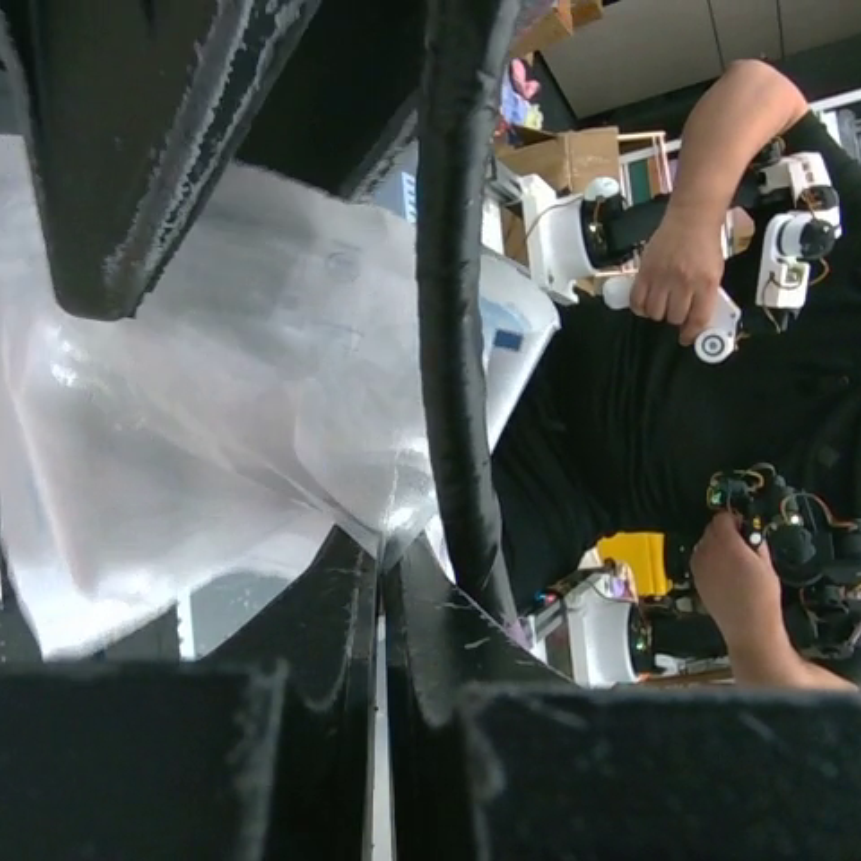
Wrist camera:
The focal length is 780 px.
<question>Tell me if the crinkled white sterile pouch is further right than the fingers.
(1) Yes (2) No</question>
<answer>2</answer>
